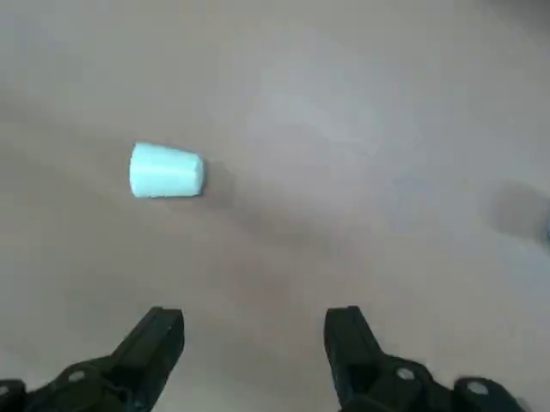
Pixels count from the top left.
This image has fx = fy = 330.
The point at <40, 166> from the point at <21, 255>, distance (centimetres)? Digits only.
14.9
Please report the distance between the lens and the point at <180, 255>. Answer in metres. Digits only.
0.512
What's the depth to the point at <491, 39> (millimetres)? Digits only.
445
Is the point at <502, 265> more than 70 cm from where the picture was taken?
No
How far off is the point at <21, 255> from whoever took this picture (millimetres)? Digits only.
525
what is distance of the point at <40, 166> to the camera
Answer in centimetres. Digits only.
50.0
